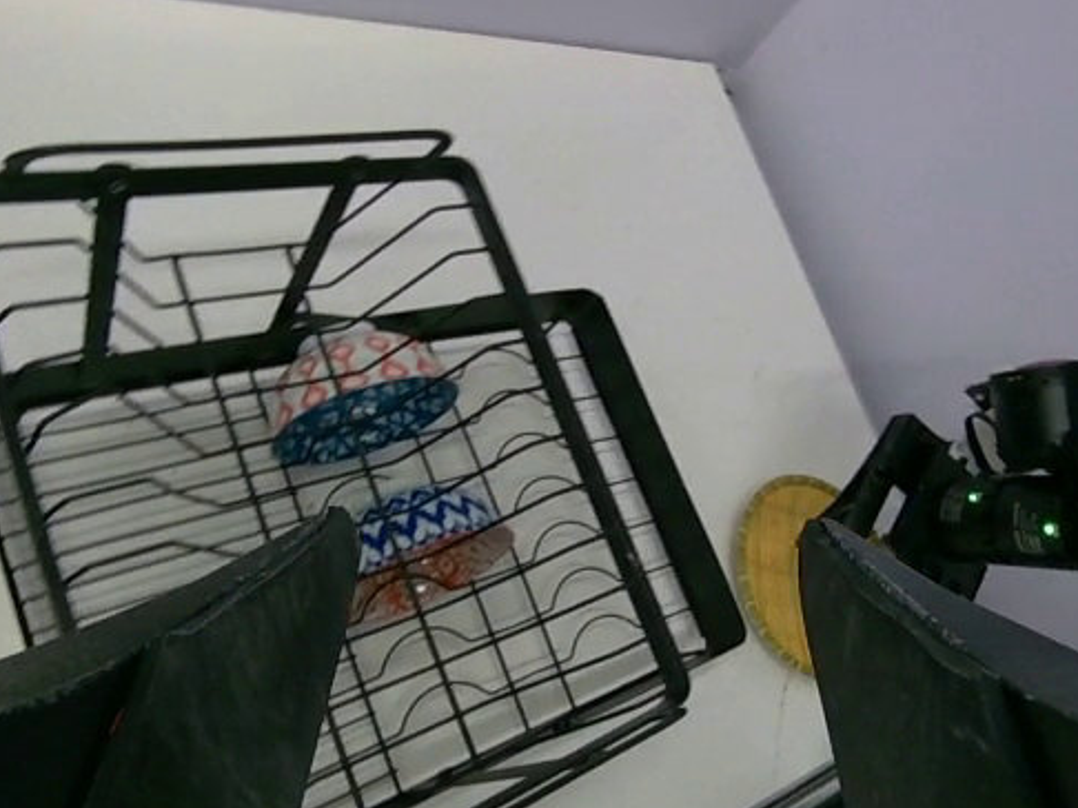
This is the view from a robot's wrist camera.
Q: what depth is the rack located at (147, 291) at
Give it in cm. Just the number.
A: 55.3
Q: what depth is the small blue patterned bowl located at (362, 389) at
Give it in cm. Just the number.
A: 48.0
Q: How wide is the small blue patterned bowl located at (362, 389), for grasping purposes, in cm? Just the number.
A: 9.8
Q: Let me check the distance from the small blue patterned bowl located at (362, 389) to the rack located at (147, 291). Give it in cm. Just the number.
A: 18.8
